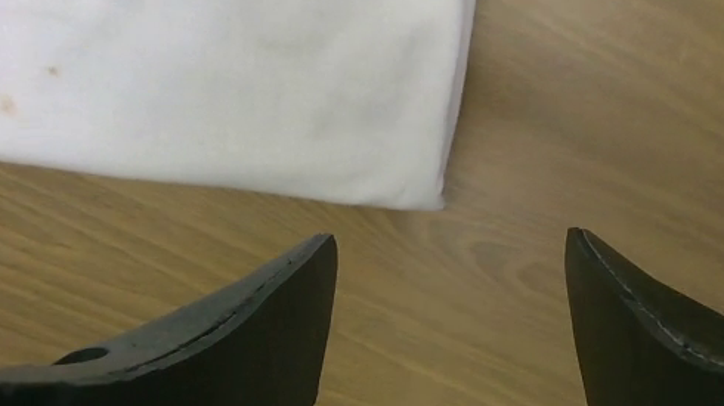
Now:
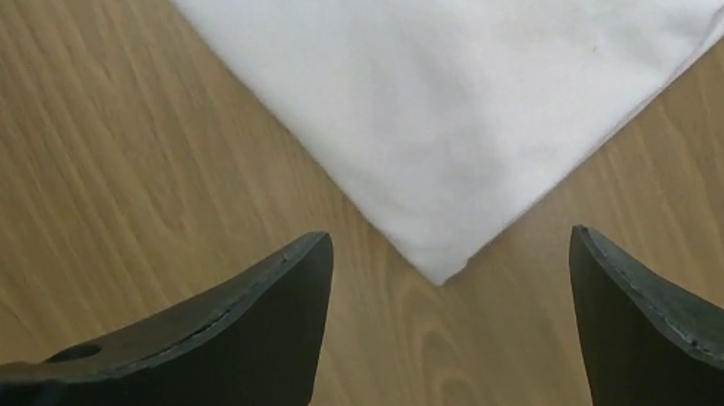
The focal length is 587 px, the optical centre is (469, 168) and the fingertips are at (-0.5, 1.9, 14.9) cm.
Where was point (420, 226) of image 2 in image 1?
[382, 176]
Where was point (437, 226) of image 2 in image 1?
[393, 164]
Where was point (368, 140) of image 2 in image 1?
[274, 145]
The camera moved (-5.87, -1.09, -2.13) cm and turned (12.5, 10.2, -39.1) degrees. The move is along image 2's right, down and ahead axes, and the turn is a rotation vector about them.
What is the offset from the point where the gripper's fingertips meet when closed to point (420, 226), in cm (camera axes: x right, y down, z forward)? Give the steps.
Same point in image 1: (382, 176)
Lens distortion: small
Corrected for the turn = (382, 176) rotated by (-12.5, -10.2, 39.1) degrees = (249, 203)
Shift in x = 249 - 420 = -171 px
Pixels from centre = 249 - 469 = -220 px
Depth = (focal length × move right - pixels from centre × move ahead) / shift = (587 × (-5.87) - (-220) × (-2.13)) / (-171) = (-3445.69 - 468.6) / (-171) = -3914.29 / (-171) = 22.9 cm
Right of the camera = (x - centre x) × depth / focal length = (420 - 469) × 22.9 / 587 = -1.9 cm
Down from the camera = (y - centre y) × depth / focal length = (226 - 168) × 22.9 / 587 = 2.3 cm
From the fingertips = (right, down, depth) - fingertips = (-1.9, 2.3, 22.9) - (-0.5, 1.9, 14.9) = (-1.4, 0.4, 8.0) cm
Between the fingers? no
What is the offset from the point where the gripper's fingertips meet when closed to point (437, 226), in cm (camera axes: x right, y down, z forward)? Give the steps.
Same point in image 1: (393, 164)
Lens distortion: small
Corrected for the turn = (393, 164) rotated by (-12.5, -10.2, 39.1) degrees = (267, 201)
Shift in x = 267 - 437 = -170 px
Pixels from centre = 267 - 469 = -202 px
Depth = (focal length × move right - pixels from centre × move ahead) / shift = (587 × (-5.87) - (-202) × (-2.13)) / (-170) = (-3445.69 - 430.26) / (-170) = -3875.95 / (-170) = 22.8 cm
Right of the camera = (x - centre x) × depth / focal length = (437 - 469) × 22.8 / 587 = -1.2 cm
Down from the camera = (y - centre y) × depth / focal length = (226 - 168) × 22.8 / 587 = 2.3 cm
From the fingertips = (right, down, depth) - fingertips = (-1.2, 2.3, 22.8) - (-0.5, 1.9, 14.9) = (-0.7, 0.4, 7.9) cm
Between the fingers? no
